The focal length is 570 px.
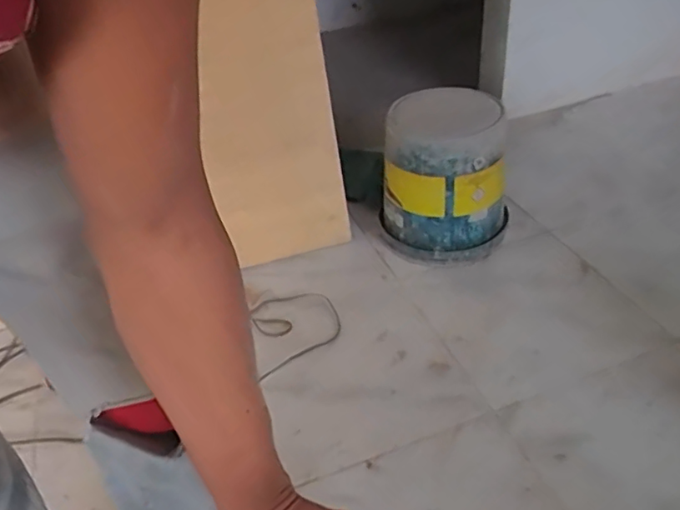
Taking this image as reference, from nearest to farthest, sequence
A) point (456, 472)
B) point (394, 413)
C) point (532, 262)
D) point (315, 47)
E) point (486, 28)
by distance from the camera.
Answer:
point (456, 472)
point (394, 413)
point (315, 47)
point (532, 262)
point (486, 28)

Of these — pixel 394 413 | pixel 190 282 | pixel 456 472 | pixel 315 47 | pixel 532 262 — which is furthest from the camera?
pixel 532 262

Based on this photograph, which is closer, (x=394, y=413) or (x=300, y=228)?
(x=394, y=413)

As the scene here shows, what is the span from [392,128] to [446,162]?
17.1 centimetres

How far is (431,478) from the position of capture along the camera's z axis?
3.160 feet

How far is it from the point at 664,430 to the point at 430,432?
427mm

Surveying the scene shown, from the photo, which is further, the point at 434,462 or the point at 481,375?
the point at 481,375

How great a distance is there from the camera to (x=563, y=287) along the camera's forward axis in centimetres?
133.6

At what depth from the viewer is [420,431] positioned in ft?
3.449

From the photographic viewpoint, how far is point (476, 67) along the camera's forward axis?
2.553m

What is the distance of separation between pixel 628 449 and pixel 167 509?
2.595ft

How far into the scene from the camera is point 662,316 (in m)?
1.337

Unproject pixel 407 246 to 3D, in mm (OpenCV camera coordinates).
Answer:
(172, -22, 1459)

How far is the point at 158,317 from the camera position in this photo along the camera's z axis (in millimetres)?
369

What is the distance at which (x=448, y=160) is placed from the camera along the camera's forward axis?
4.413 ft

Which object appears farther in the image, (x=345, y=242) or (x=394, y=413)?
(x=345, y=242)

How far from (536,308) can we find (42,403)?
1.081 meters

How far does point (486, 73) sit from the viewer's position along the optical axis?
8.100ft

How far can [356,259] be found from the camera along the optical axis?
1.499 m

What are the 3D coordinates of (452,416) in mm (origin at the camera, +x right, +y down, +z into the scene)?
(211, 303, 1072)

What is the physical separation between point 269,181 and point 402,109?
38.8cm

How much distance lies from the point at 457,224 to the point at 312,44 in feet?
1.826

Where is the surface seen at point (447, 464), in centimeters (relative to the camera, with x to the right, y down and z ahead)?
(18.4, 36.1, 98.1)
